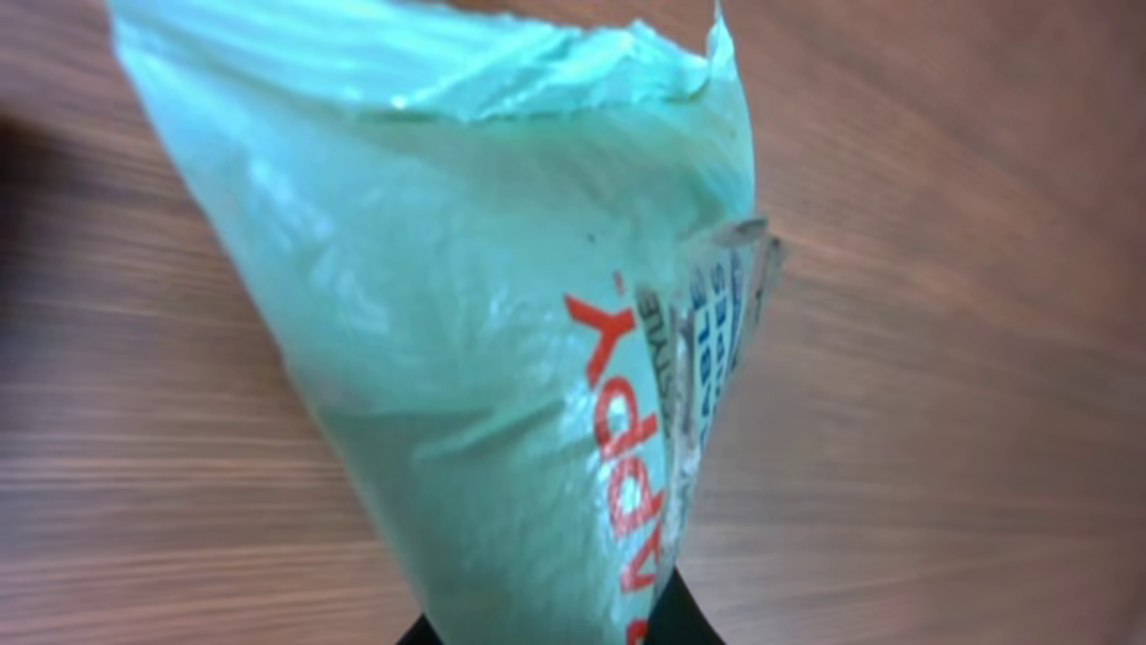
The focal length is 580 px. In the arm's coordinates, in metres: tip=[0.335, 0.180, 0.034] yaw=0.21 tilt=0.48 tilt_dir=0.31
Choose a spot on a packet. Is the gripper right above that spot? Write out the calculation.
Packet: at (468, 172)
Spot straight below the gripper: (477, 410)
Error right in the picture: about 0.000 m
Error up in the picture: about 0.053 m
Picture right, in the arm's axes = (cos(yaw), sin(yaw)) = (cos(0.21), sin(0.21)) = (0.978, 0.208)
Picture up, in the arm's axes = (-sin(yaw), cos(yaw)) = (-0.208, 0.978)
Move = error right * picture right + error up * picture up = 0.000 * (0.978, 0.208) + 0.053 * (-0.208, 0.978) = (-0.011, 0.052) m
Target = tip + move = (0.335, 0.180) + (-0.011, 0.052) = (0.324, 0.232) m
Length of the move = sqrt((-0.011)^2 + 0.052^2) = 0.053 m
Lined up (within 0.02 m)? 0.053 >= 0.02, so no
